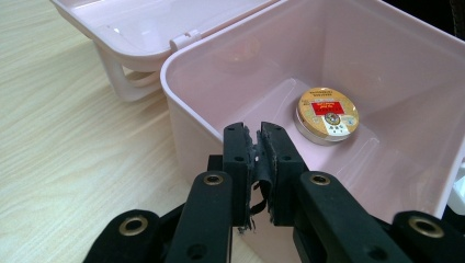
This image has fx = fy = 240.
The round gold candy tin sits 270 mm from the camera.
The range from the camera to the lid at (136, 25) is 215 mm.
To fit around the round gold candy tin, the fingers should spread 69 mm.
